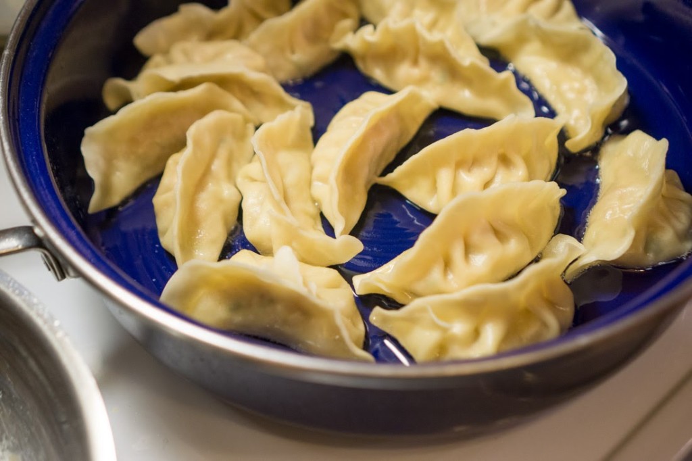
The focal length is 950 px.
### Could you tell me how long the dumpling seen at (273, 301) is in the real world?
close to 3.2 inches

